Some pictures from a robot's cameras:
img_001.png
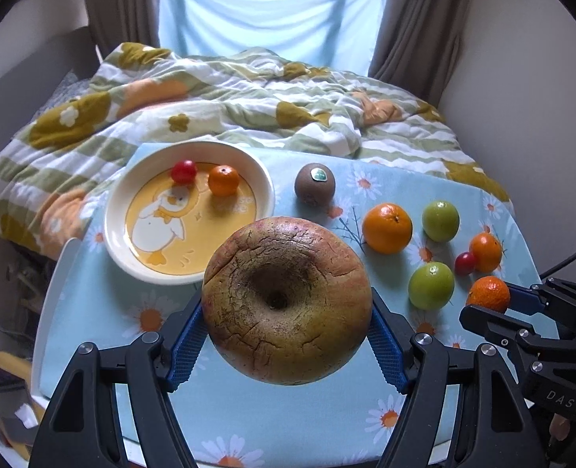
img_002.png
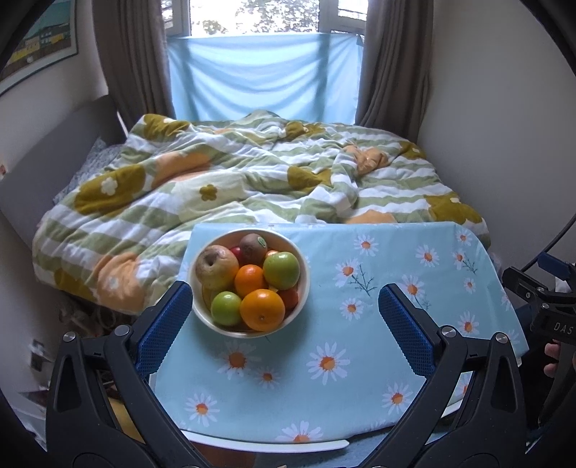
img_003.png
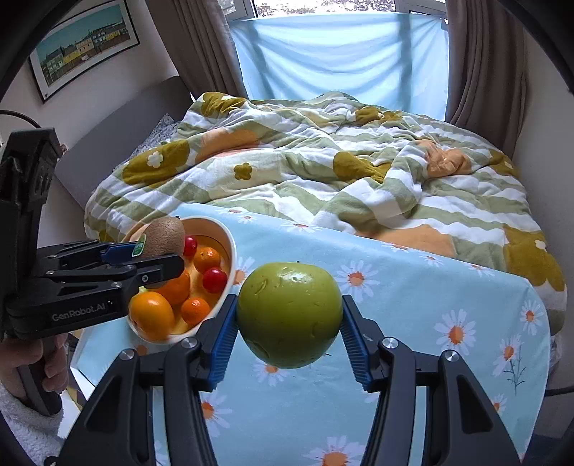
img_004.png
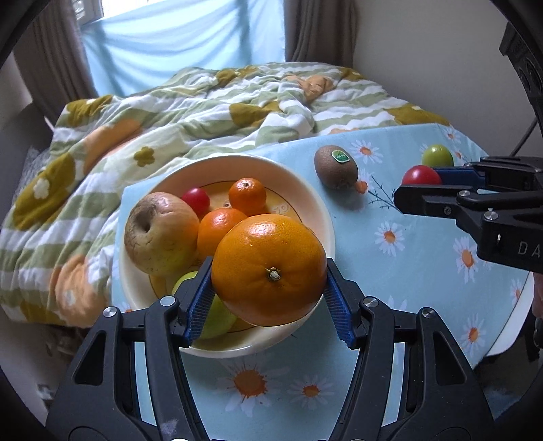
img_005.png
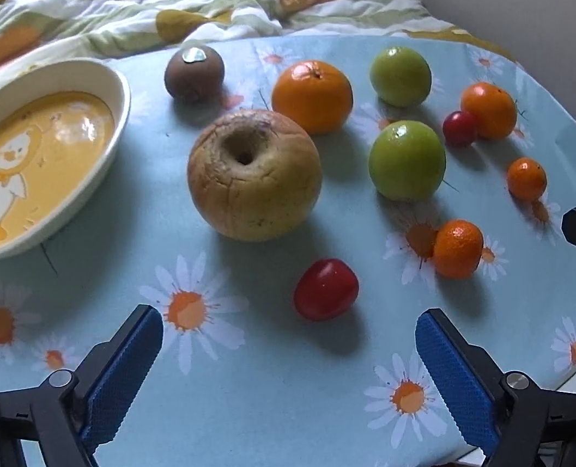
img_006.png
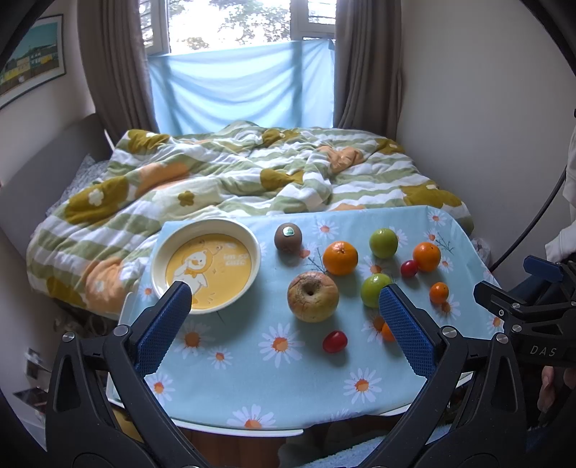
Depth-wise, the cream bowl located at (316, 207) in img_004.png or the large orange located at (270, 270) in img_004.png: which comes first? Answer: The large orange
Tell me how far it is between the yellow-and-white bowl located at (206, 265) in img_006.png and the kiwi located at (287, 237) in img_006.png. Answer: ~0.155 m
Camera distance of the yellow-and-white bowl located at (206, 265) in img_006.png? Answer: ~0.374 m
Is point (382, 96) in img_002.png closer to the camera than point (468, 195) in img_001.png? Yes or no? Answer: No
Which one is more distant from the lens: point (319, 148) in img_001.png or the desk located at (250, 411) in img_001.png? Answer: Point (319, 148) in img_001.png
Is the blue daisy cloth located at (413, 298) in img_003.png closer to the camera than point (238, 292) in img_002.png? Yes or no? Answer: Yes
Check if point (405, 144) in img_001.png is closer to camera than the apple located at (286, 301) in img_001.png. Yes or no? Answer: No
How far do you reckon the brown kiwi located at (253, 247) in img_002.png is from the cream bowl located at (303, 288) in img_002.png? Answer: ~0.104 m
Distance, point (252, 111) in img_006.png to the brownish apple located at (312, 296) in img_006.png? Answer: ~1.489 m
